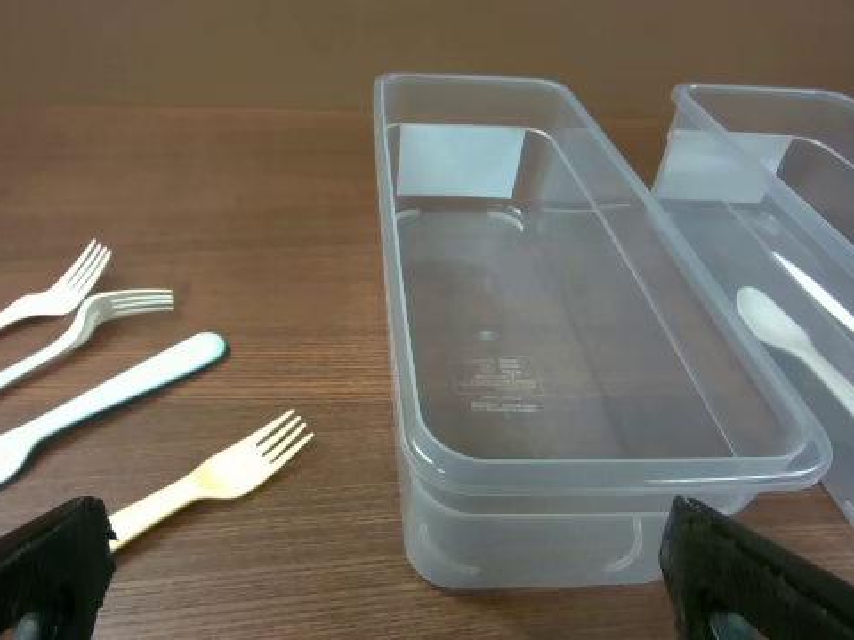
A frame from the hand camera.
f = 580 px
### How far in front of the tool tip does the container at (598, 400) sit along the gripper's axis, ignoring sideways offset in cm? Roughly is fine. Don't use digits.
nineteen centimetres

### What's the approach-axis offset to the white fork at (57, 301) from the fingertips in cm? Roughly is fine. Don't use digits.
twenty-four centimetres

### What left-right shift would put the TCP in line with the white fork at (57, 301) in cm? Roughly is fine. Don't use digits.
left: twenty centimetres

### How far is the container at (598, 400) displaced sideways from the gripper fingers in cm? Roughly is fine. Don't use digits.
right: eleven centimetres

